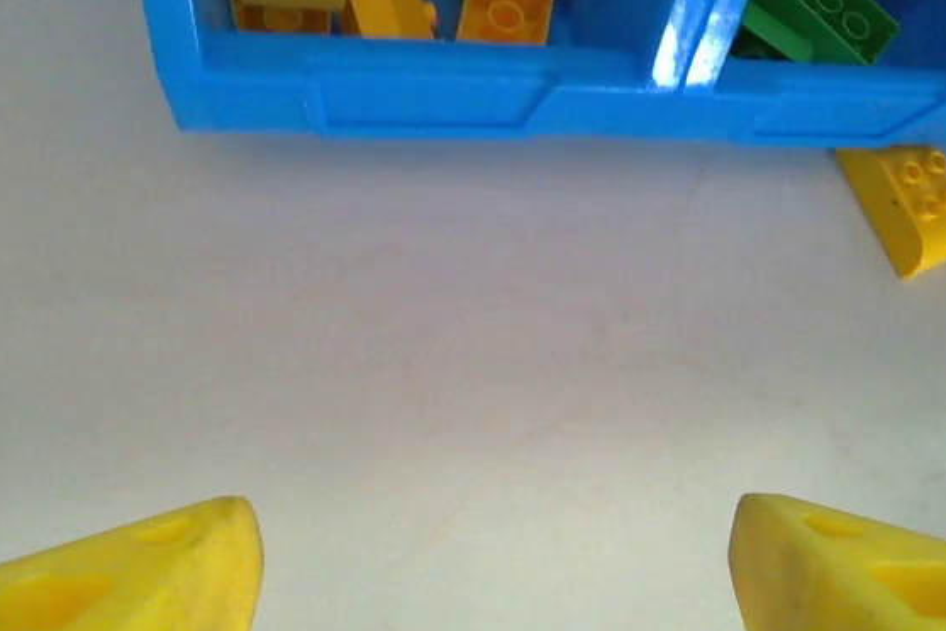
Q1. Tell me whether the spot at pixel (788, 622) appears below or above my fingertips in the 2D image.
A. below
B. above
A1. A

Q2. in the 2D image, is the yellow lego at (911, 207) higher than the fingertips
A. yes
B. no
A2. A

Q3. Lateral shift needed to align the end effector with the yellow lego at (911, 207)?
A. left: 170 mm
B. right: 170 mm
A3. B

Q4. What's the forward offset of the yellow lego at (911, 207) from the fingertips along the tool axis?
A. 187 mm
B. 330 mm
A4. A

